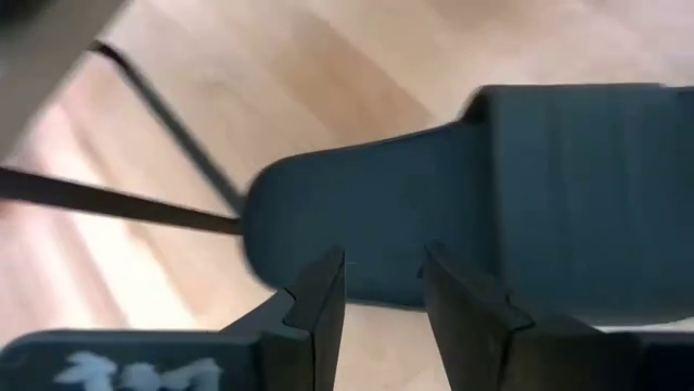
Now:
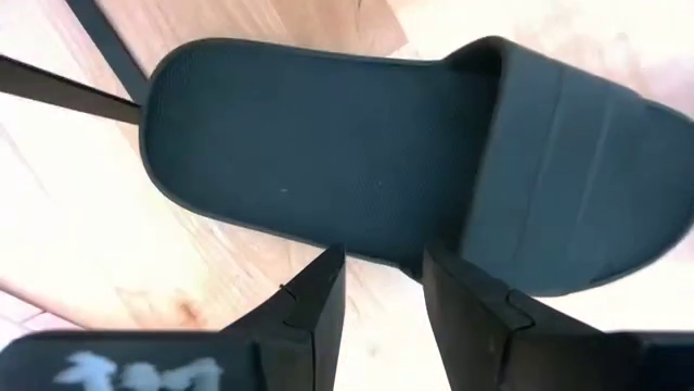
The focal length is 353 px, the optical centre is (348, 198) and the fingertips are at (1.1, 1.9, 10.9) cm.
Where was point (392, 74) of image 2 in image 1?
[421, 144]
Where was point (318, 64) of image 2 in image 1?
[364, 155]
